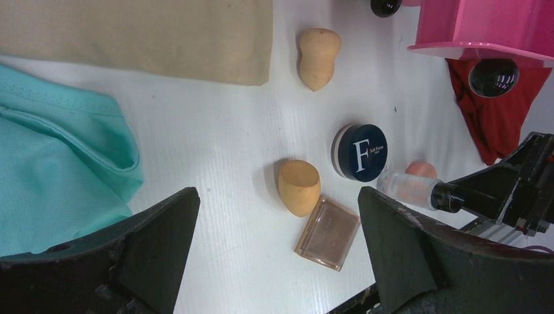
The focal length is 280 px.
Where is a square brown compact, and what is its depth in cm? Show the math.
Pixel: (326, 240)
Endpoints: (316, 262), (340, 206)
Apparent size = sqrt((340 - 316)**2 + (262 - 206)**2) = 61 px
True size ~ 6.7 cm
Depth = focal length * true size / apparent size = 280 * 6.7 / 61 = 30.8 cm
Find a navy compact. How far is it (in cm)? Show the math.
Pixel: (358, 148)
Endpoints: (359, 124), (359, 180)
Apparent size = 180 - 124 = 56 px
True size ~ 6.0 cm
Depth = focal length * true size / apparent size = 280 * 6.0 / 56 = 30.0 cm
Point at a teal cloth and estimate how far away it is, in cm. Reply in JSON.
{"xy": [72, 173], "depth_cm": 17.0}
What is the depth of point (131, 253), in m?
0.081
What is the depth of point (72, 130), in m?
0.184
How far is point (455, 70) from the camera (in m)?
0.411
